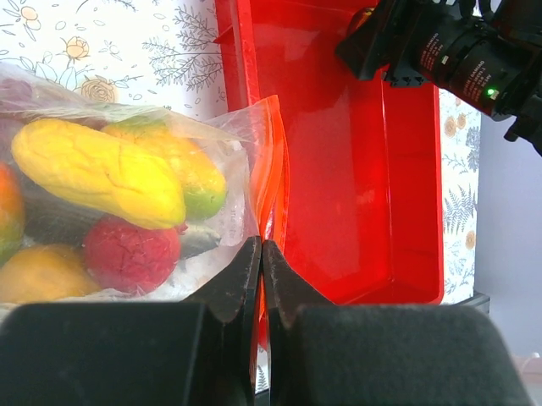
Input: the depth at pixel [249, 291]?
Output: about 3.4 inches
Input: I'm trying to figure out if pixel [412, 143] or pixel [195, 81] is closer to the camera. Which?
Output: pixel [195, 81]
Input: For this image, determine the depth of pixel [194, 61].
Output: about 13.2 inches
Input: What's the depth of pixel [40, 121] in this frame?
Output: about 8.3 inches
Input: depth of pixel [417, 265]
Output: about 19.2 inches
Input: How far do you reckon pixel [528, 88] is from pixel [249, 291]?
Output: about 11.7 inches
